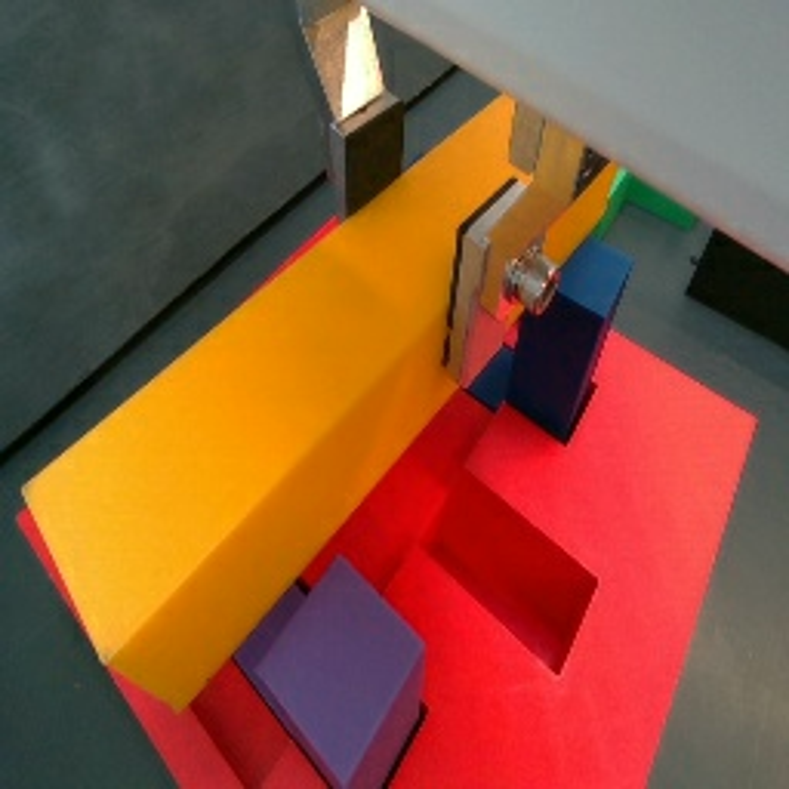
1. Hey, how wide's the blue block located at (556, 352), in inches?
1.1 in or so.
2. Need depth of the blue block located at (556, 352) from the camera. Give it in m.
The camera is 0.191 m from the blue block located at (556, 352).
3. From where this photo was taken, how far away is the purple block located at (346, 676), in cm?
Maybe 11.6 cm.
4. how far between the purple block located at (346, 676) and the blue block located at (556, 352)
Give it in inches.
Around 4.9 in.
